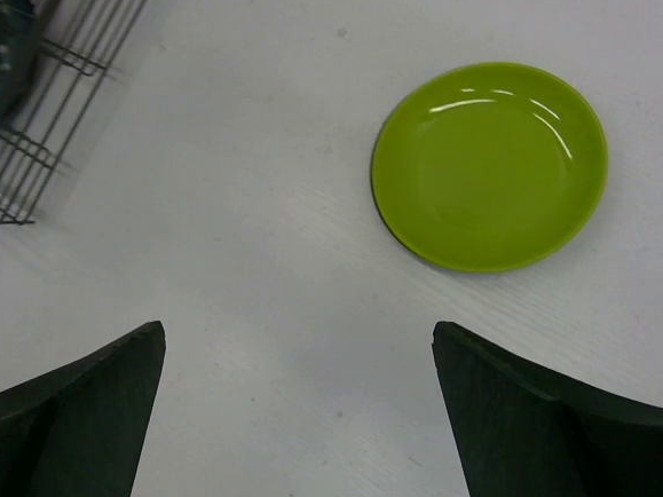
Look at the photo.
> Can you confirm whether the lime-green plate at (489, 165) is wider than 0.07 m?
Yes
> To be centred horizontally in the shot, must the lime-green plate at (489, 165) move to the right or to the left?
Left
